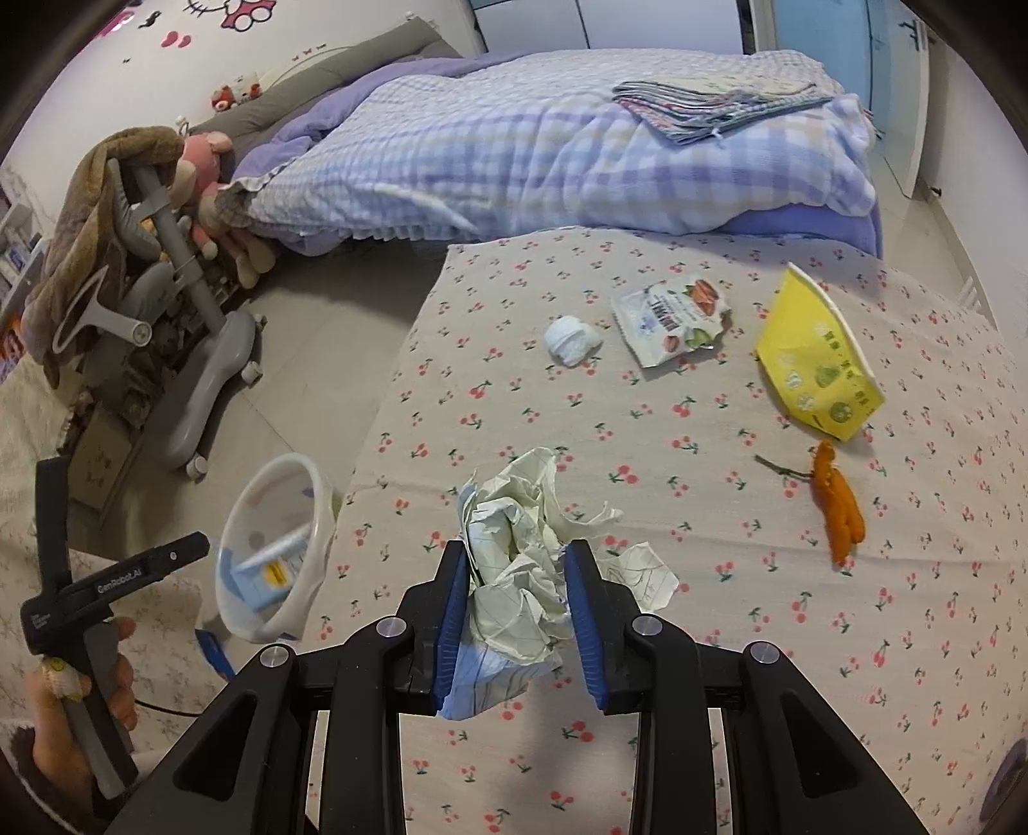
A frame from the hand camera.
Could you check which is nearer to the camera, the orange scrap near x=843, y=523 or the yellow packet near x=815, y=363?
the orange scrap
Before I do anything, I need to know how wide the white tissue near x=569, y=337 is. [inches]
1.4 inches
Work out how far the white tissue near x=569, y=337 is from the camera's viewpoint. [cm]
28.1 centimetres
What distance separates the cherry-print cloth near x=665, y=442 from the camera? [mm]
245 millimetres
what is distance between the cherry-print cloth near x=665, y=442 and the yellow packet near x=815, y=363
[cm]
11.8 centimetres
